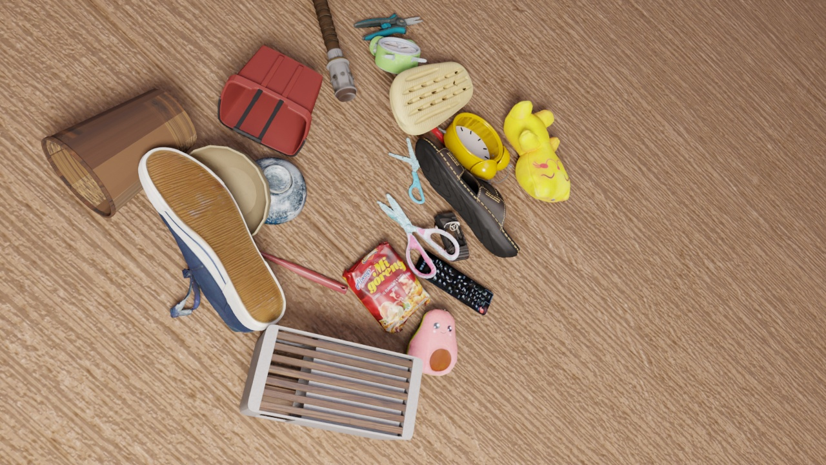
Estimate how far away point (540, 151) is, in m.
1.093
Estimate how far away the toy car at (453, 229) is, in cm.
104.3
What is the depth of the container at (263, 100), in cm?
94.4
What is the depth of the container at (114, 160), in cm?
85.8
